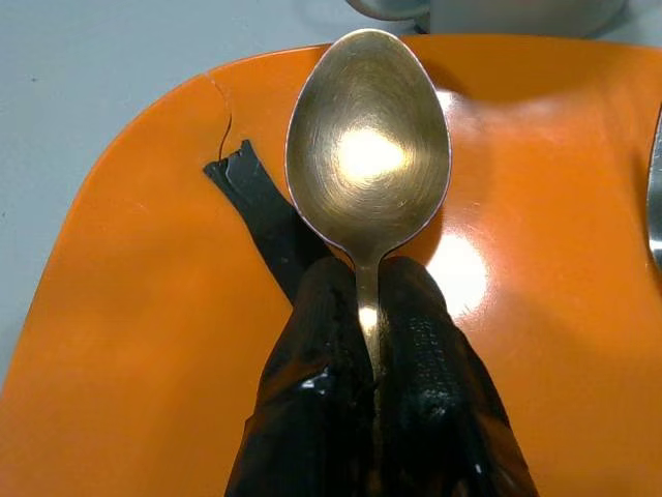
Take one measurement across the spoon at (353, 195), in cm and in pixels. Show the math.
Actual span ≈ 3.9 cm
Endpoints: (286, 171), (428, 222)
Span in pixels = √((428 − 286)² + (222 − 171)²) = 151 px
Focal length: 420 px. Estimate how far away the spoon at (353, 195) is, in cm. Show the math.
Depth = focal length × actual span / span in pixels = 420 × 3.9 / 151 = 10.8 cm
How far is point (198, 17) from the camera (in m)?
0.165
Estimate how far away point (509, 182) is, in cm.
11.1
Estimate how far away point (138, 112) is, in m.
0.148
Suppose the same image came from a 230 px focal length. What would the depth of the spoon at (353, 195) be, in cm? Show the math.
Depth = focal length × actual span / span in pixels = 230 × 3.9 / 151 = 5.9 cm
